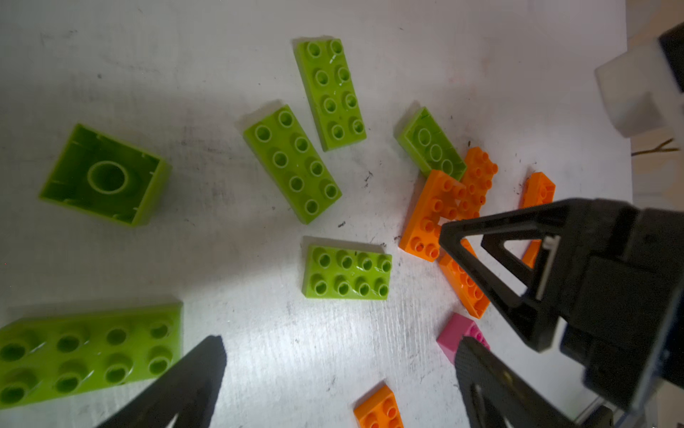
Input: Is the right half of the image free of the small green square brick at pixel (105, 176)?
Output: yes
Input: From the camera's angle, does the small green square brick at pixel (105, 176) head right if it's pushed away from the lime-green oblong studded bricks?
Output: no
